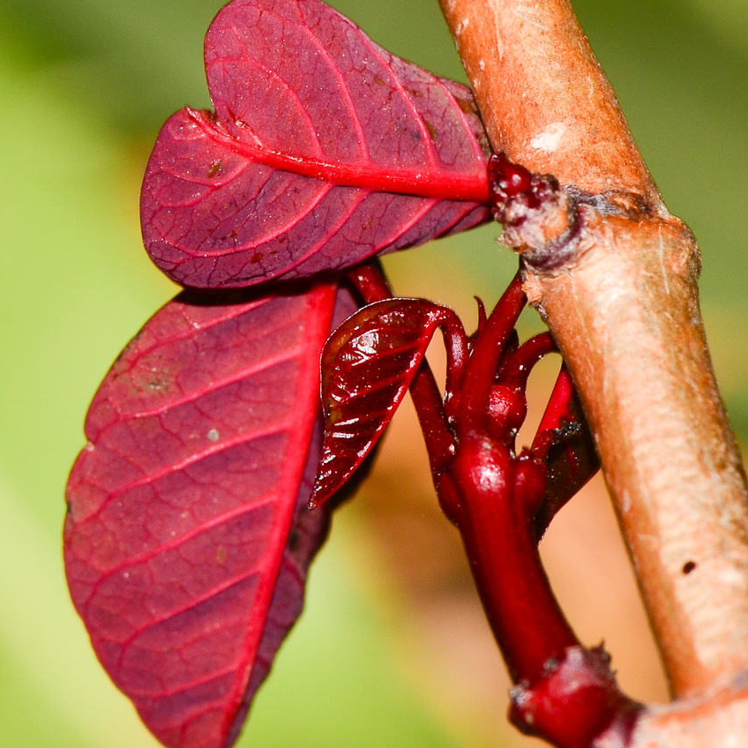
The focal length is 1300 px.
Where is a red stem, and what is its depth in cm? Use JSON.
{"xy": [421, 382], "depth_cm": 7.1}
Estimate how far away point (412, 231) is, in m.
0.075
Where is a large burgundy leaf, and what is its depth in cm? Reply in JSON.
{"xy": [199, 505], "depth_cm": 7.8}
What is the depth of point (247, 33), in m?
0.071
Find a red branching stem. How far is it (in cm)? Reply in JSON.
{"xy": [504, 553], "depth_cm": 6.4}
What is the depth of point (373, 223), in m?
0.073
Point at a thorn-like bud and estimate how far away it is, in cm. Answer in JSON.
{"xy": [531, 212], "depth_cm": 6.4}
